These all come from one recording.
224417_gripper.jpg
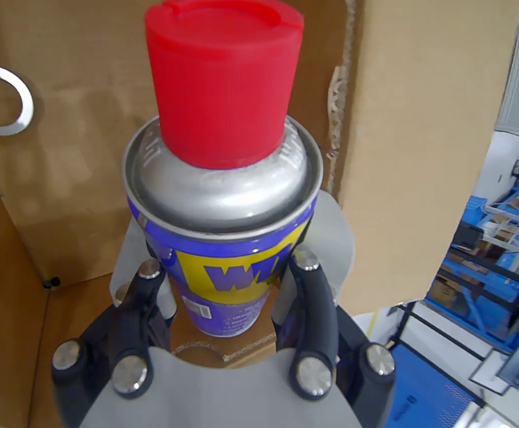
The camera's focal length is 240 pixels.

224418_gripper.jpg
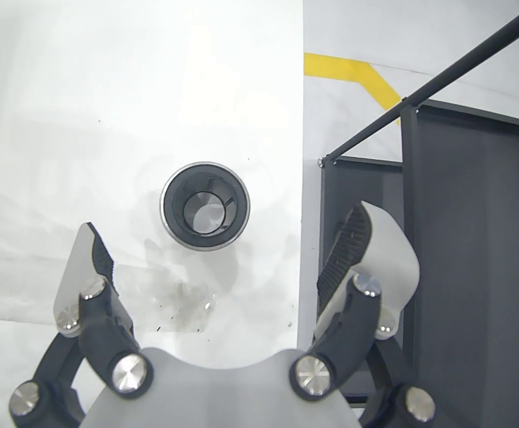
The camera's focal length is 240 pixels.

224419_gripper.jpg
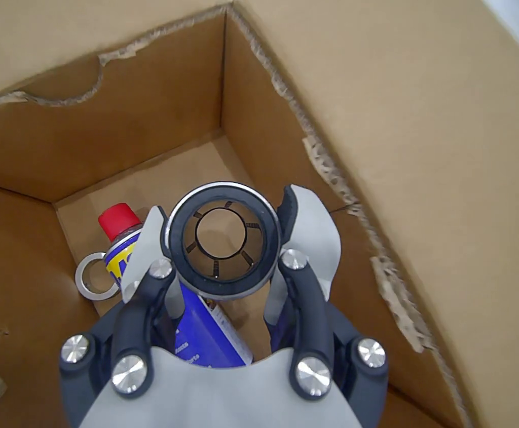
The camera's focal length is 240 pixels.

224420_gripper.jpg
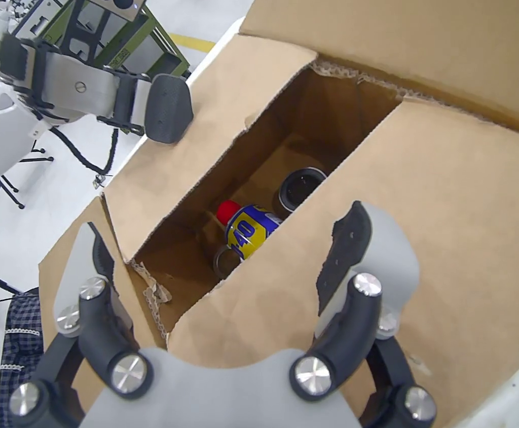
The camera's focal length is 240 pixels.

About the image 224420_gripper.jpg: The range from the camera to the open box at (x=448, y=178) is 13 cm.
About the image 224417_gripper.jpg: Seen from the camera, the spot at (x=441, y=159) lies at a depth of 18 cm.
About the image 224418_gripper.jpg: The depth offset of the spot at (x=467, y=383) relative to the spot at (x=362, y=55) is -48 cm.
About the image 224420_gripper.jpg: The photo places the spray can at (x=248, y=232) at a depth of 27 cm.
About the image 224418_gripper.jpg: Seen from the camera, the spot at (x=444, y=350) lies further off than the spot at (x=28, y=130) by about 29 cm.
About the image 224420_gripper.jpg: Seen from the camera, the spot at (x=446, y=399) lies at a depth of 10 cm.
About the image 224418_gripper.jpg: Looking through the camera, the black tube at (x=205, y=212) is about 20 cm away.
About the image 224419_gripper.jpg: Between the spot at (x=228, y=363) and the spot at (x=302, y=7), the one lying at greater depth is the spot at (x=228, y=363).
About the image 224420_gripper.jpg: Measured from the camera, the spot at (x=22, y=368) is 55 cm away.
